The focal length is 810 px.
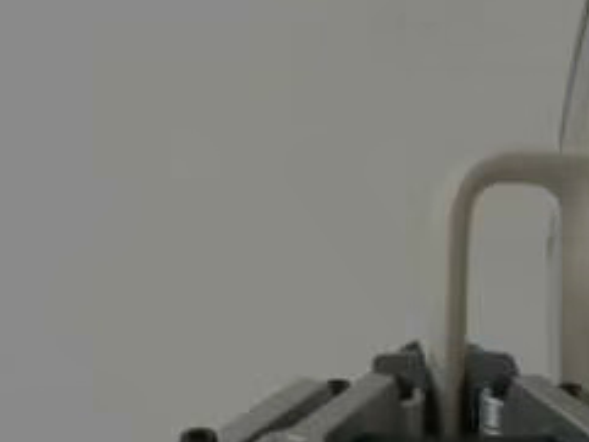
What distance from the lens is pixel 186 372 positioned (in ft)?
1.820

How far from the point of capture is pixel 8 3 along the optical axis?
551 mm

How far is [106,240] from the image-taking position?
21.91 inches

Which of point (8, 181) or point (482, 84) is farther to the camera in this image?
point (8, 181)

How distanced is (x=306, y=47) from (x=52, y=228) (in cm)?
20.7

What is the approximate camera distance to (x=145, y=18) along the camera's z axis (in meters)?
0.538

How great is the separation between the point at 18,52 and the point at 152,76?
0.091 m

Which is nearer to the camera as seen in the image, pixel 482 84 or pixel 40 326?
pixel 482 84

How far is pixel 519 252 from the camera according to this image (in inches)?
20.29

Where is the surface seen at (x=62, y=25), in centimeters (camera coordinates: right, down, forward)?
(-15.1, -13.0, 54.8)

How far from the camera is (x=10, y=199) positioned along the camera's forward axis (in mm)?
564

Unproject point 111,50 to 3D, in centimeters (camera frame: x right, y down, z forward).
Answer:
(-11.9, -11.3, 54.4)

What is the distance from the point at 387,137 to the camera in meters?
0.521

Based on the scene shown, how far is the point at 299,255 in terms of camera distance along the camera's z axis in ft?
1.761

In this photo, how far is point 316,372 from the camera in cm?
54.1

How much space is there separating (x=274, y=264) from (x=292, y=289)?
20mm

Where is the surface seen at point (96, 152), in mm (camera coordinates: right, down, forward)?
(-128, -46, 553)

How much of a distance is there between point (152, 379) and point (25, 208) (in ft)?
0.464

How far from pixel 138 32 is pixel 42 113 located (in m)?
0.083

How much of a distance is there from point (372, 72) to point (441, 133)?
0.060 metres
